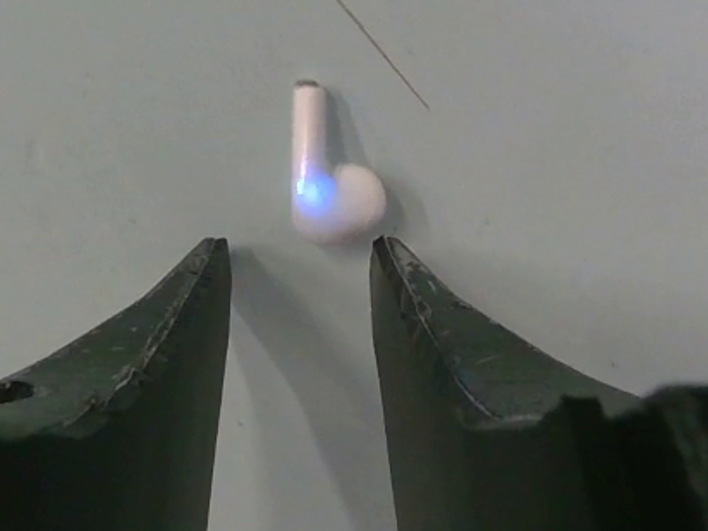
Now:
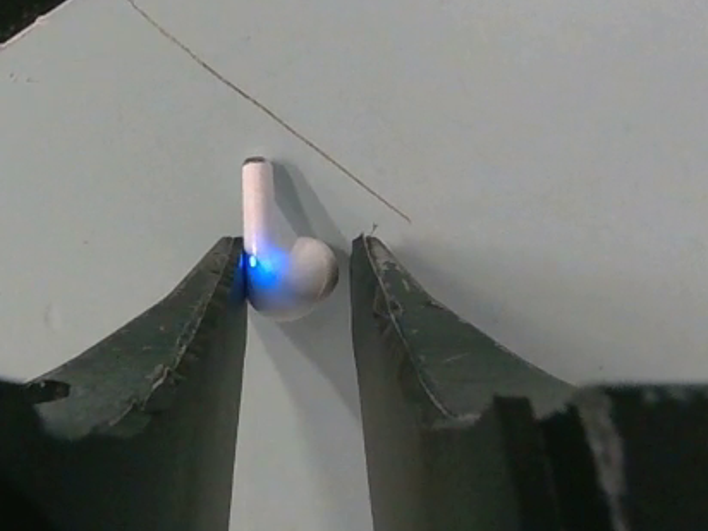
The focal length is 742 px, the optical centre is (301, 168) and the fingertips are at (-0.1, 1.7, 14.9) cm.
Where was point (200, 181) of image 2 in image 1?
[234, 41]
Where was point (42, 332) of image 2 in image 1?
[20, 169]
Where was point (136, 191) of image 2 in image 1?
[159, 35]
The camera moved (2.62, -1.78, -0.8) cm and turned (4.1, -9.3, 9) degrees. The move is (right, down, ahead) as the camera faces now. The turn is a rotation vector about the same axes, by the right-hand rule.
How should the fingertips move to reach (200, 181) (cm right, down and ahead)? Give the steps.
Match in image 1: (234, 41)
Lens distortion: small
Corrected for the turn = (234, 41) rotated by (-4.1, 9.3, -9) degrees = (340, 98)
Disparity in x = 340 - 200 = 140 px
Pixels from centre = 340 - 301 = 39 px
Depth = (focal length * move right - pixels from centre * move ahead) / disparity = (742 * 2.62 - 39 * (-0.8)) / 140 = (1944.04 - (-31.2)) / 140 = 1975.24 / 140 = 14.1 cm
Right of the camera = (x - centre x) * depth / focal length = (200 - 301) * 14.1 / 742 = -1.9 cm
Down from the camera = (y - centre y) * depth / focal length = (181 - 168) * 14.1 / 742 = 0.2 cm
From the fingertips = (right, down, depth) - fingertips = (-1.9, 0.2, 14.1) - (-0.1, 1.7, 14.9) = (-1.8, -1.5, -0.8) cm
Between the fingers? maybe
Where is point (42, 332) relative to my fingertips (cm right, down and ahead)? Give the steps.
Match in image 1: (20, 169)
Lens distortion: small
Corrected for the turn = (20, 169) rotated by (-4.1, 9.3, -9) degrees = (157, 254)
Disparity in x = 157 - 42 = 115 px
Pixels from centre = 157 - 301 = -144 px
Depth = (focal length * move right - pixels from centre * move ahead) / disparity = (742 * 2.62 - (-144) * (-0.8)) / 115 = (1944.04 - 115.2) / 115 = 1828.84 / 115 = 15.9 cm
Right of the camera = (x - centre x) * depth / focal length = (42 - 301) * 15.9 / 742 = -5.6 cm
Down from the camera = (y - centre y) * depth / focal length = (332 - 168) * 15.9 / 742 = 3.5 cm
From the fingertips = (right, down, depth) - fingertips = (-5.6, 3.5, 15.9) - (-0.1, 1.7, 14.9) = (-5.5, 1.8, 1.0) cm
Between the fingers? no
